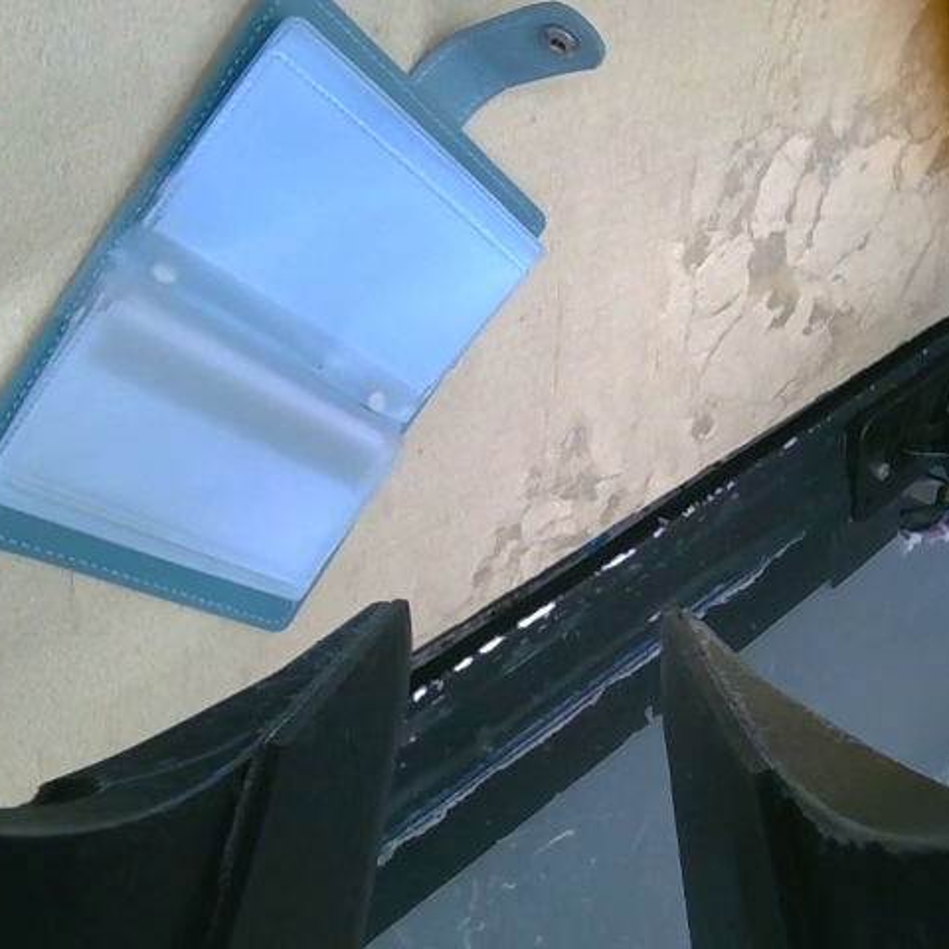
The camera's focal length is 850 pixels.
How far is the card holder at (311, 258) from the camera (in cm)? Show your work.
Real size ≈ 15.8 cm
Edges: (99, 577), (427, 90)
Size in the image = √((427 − 99)² + (577 − 90)²) = 587 px
Depth = focal length × real size / size in the image = 850 × 15.8 / 587 = 22.9 cm
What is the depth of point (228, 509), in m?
0.238
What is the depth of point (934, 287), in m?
0.461
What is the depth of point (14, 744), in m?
0.236
